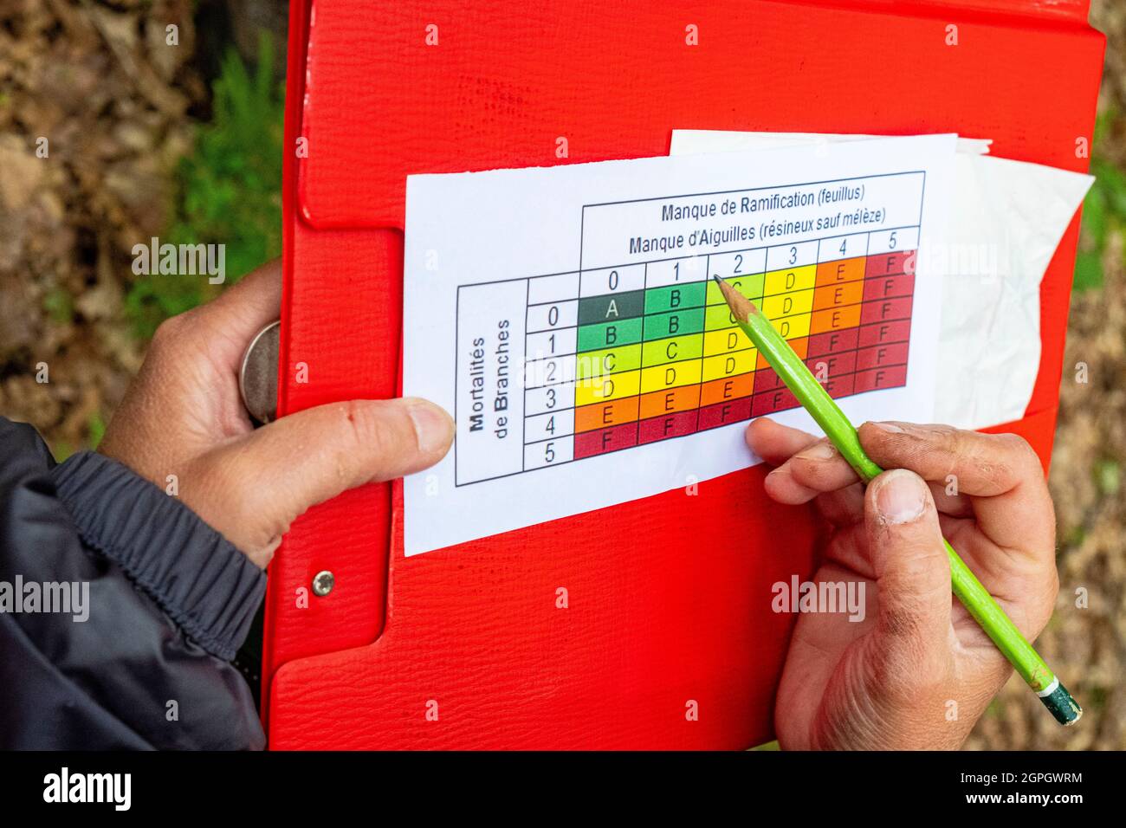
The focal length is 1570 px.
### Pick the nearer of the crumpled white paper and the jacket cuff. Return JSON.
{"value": "jacket cuff"}

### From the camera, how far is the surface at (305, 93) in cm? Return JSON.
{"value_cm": 38.9}

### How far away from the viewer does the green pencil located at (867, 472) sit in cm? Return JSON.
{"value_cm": 47.3}

